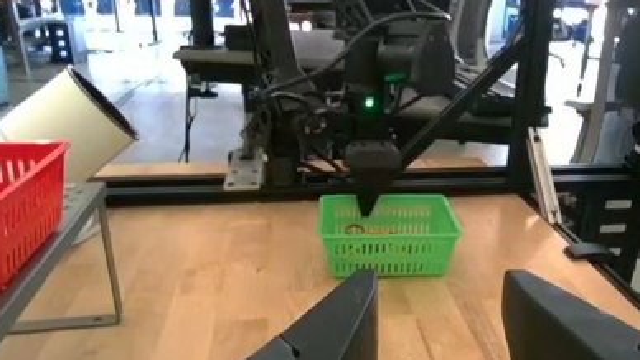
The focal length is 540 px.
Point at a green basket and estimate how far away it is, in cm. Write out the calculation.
Pixel: (398, 243)
Edges: (320, 236), (459, 236)
Apparent span = 459 - 320 = 139 px
True span ≈ 14.8 cm
Distance from the camera = focal length × true span / apparent span = 540 × 14.8 / 139 = 57.5 cm
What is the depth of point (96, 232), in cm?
65.5
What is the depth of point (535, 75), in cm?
76.4
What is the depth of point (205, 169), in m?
0.838
